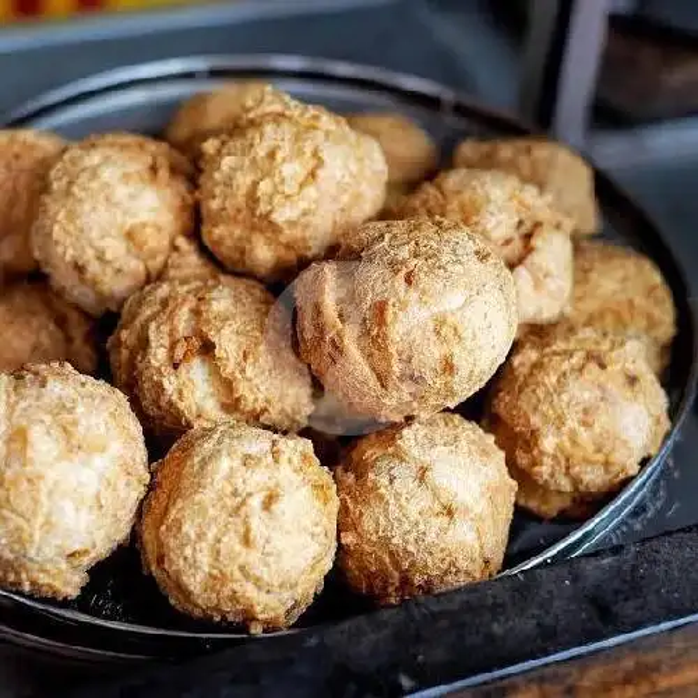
- the fried food ball seen at (406, 317) span across: 4.9 centimetres
